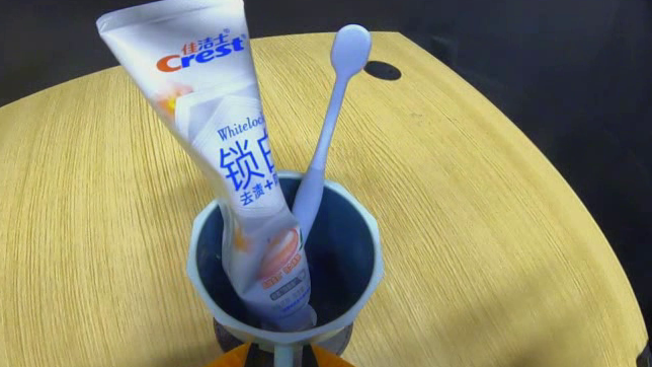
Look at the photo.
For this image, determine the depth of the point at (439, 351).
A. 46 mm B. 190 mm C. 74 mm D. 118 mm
B
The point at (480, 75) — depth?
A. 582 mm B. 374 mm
A
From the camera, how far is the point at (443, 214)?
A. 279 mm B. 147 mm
A
